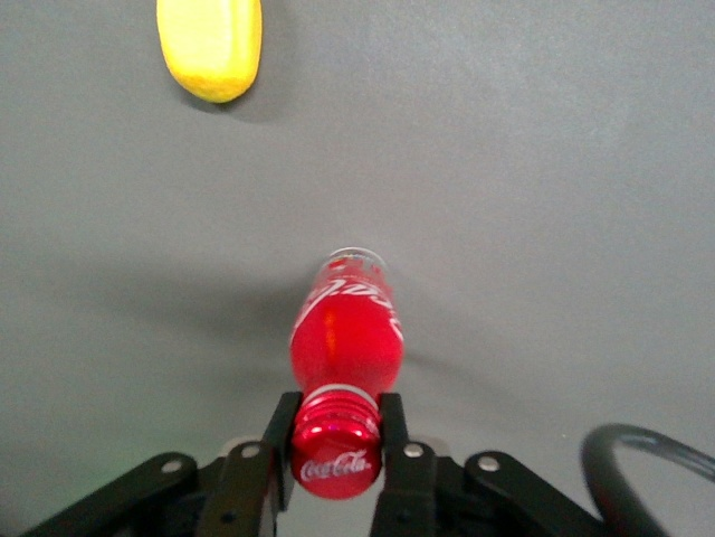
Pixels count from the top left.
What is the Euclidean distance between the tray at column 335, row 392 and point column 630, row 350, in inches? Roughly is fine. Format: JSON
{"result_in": null}
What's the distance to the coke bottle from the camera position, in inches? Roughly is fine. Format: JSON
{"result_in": 6}
